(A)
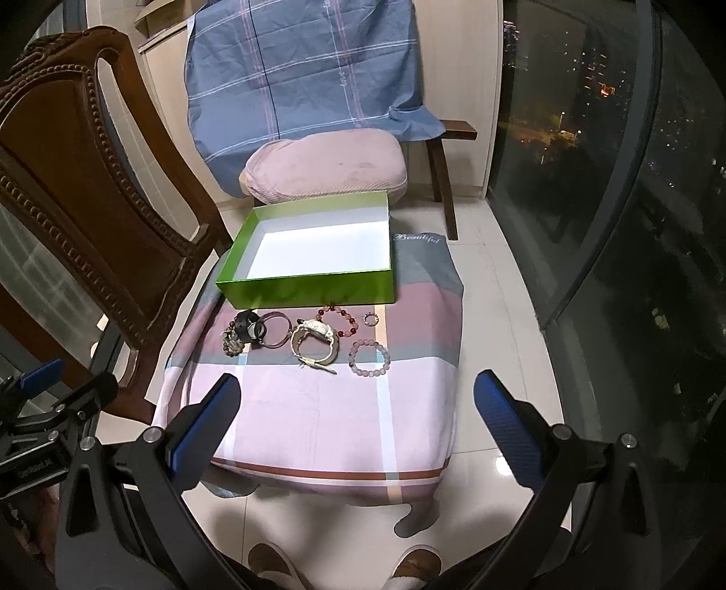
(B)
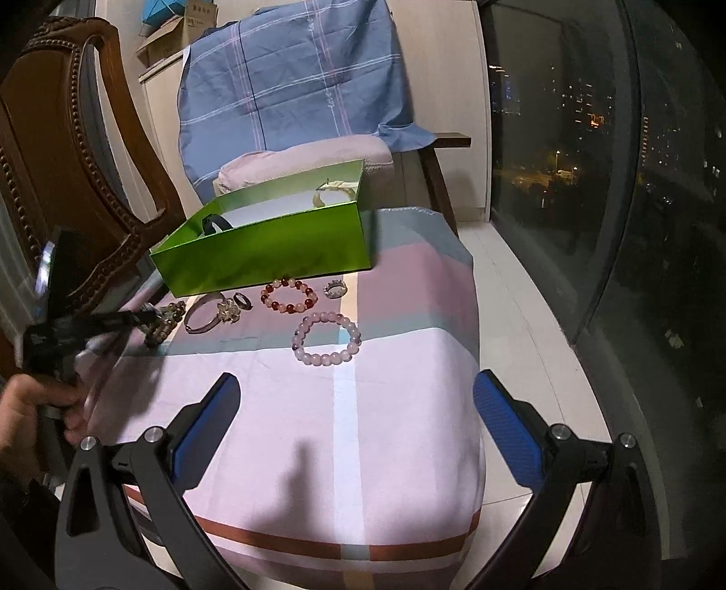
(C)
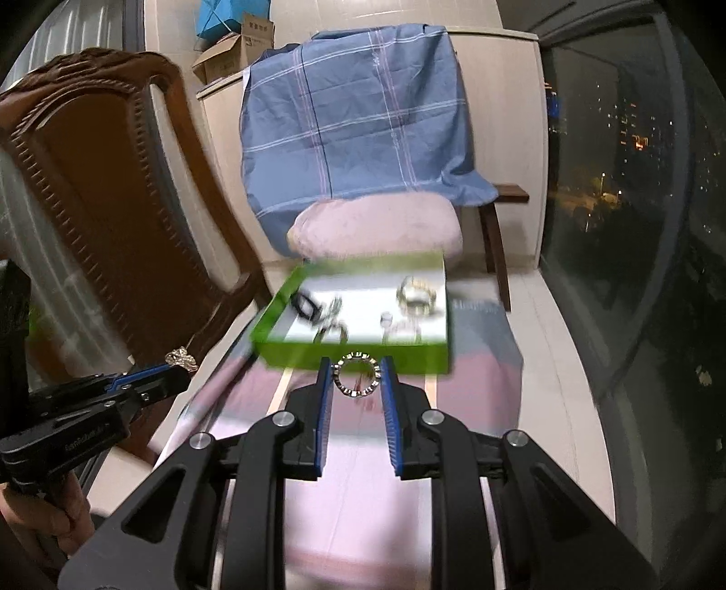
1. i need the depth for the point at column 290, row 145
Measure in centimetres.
Around 102.4 cm.
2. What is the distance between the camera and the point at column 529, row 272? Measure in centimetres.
Approximately 118.8 cm.
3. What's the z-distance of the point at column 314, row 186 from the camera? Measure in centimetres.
Looks like 105.0 cm.
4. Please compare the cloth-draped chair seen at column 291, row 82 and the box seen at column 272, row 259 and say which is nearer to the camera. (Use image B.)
The box.
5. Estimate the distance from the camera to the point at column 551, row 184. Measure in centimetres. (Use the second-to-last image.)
Roughly 68.2 cm from the viewpoint.
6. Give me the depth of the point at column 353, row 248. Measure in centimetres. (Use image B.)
27.1 cm or so.
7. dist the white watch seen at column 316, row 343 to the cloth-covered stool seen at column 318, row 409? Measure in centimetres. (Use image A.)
It's about 9.8 cm.
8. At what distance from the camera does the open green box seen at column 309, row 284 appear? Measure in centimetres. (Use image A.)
39.2 cm.
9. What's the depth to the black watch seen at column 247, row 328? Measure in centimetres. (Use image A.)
I'd estimate 41.2 cm.
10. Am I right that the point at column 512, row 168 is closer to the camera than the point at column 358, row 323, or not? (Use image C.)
No.
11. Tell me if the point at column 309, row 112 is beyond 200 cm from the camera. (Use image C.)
No.
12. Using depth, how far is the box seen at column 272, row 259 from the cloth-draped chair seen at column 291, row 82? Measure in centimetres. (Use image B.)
About 97.7 cm.
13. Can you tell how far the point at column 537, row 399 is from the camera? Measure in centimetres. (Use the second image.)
The point at column 537, row 399 sits about 53.9 cm away.
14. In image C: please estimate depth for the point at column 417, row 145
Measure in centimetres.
95.8 cm.
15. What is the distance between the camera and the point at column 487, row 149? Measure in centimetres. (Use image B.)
I'd estimate 100.9 cm.
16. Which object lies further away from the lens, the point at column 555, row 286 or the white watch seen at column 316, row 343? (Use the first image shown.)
It's the point at column 555, row 286.
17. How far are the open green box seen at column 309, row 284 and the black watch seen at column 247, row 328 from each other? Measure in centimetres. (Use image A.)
About 12.5 cm apart.
